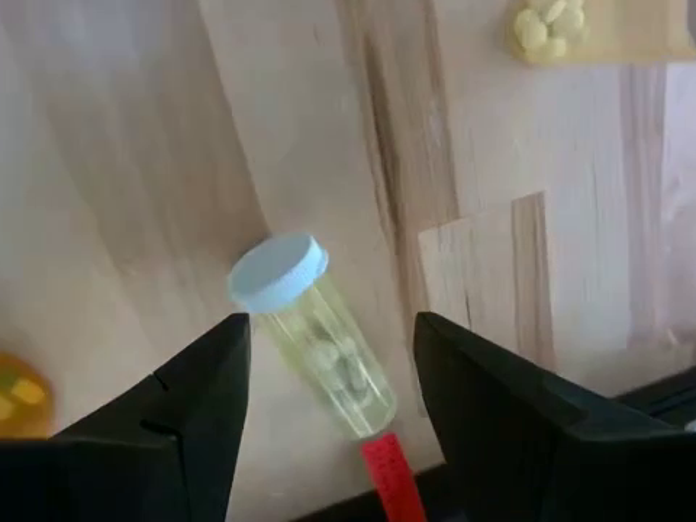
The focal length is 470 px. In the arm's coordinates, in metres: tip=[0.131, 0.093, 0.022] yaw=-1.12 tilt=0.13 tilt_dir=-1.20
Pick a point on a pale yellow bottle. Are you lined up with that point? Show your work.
Pale yellow bottle: pixel (316, 334)
Spot straight below the gripper: (321, 284)
Gap right in the picture ≈ -0.001 m
Gap up in the picture ≈ -0.016 m
Picture right, in the arm's axes = (cos(yaw), sin(yaw)) = (cos(-1.12), sin(-1.12)) = (0.436, -0.900)
Picture up, in the arm's axes = (-sin(yaw), cos(yaw)) = (0.900, 0.436)
Move = gap right × picture right + gap up × picture up = -0.001 × (0.436, -0.900) + (-0.016) × (0.900, 0.436) = (-0.015, -0.006) m
Target = tip + move = (0.131, 0.093) + (-0.015, -0.006) = (0.116, 0.087) m
Length of the move = √((-0.015)² + (-0.006)²) = 0.016 m
Lined up (within 0.02 m)? 0.016 < 0.02, so yes
